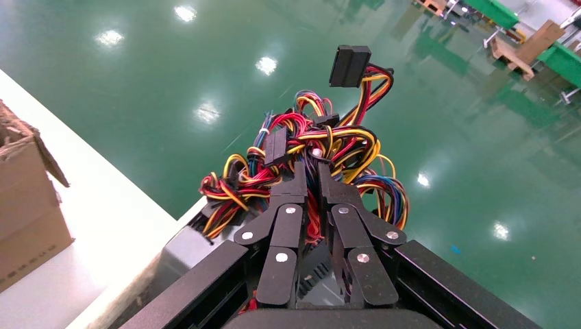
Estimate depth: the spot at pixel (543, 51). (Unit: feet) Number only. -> 11.3
